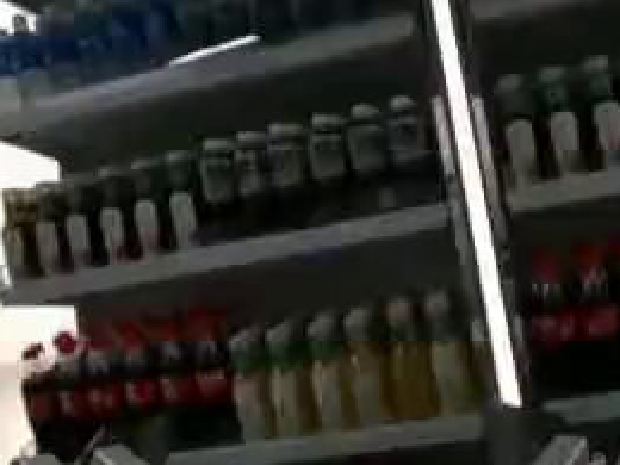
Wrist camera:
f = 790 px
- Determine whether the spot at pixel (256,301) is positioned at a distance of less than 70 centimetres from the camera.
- no
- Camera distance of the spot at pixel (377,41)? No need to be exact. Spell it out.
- one hundred forty-three centimetres
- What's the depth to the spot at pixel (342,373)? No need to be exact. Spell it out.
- one hundred thirty-eight centimetres
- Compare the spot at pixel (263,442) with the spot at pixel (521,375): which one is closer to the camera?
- the spot at pixel (521,375)
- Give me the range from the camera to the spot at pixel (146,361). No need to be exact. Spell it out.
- one hundred forty-seven centimetres
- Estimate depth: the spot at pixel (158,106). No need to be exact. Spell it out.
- one hundred fifty-six centimetres
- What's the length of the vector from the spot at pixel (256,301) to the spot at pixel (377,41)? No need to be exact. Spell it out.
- sixty-three centimetres
